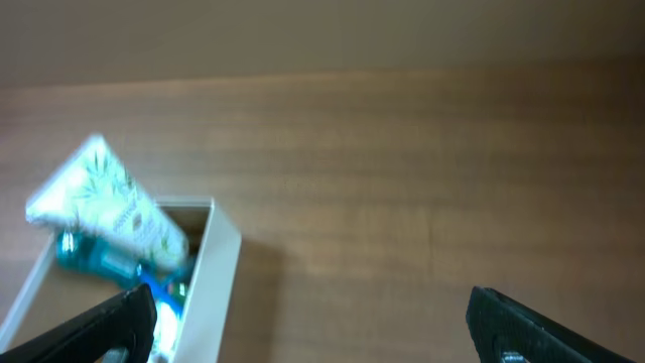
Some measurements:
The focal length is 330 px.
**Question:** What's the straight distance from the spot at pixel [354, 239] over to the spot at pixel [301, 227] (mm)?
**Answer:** Straight line: 73mm.

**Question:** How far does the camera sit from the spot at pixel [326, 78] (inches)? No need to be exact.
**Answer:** About 24in from the camera.

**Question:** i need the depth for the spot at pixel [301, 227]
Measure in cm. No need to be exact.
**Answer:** Somewhere near 45cm.

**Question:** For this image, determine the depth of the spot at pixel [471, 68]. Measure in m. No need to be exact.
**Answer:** Looks like 0.58m.

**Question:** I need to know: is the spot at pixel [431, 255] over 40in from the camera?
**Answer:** no

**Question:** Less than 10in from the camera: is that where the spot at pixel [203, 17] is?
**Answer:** no

